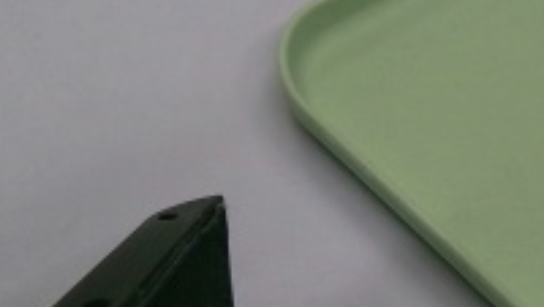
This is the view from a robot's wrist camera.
Q: distance camera the spot at pixel 542,259
A: 15.8 centimetres.
Q: Which object lies further away from the lens, the spot at pixel 23,42 or the spot at pixel 153,262?
A: The spot at pixel 23,42.
Q: At what distance from the camera does the spot at pixel 360,88 appear?
A: 19.5 centimetres.
Q: Say the depth of the spot at pixel 216,213.
A: 9.5 centimetres.
